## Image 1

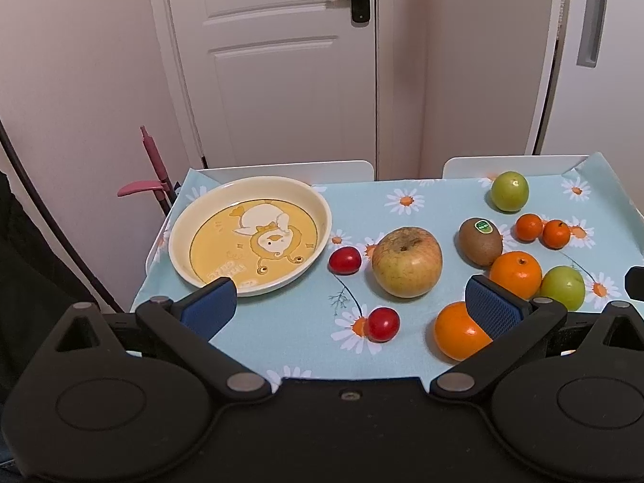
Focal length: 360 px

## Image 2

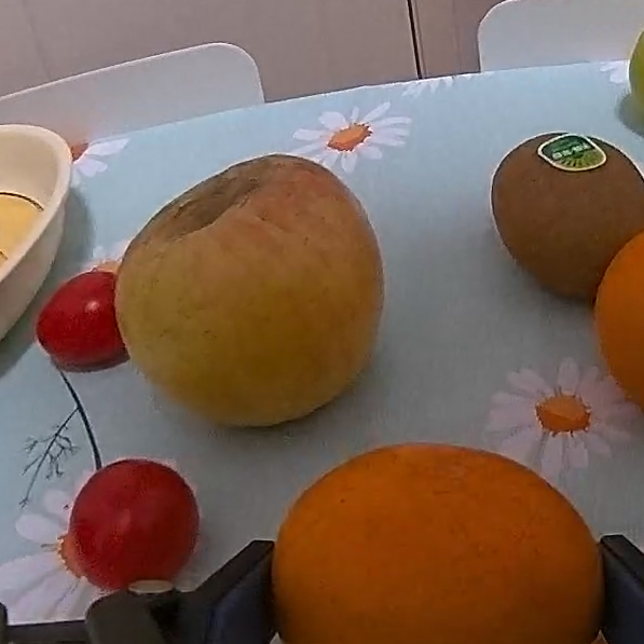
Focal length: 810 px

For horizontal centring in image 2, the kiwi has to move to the left.
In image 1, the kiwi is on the right.
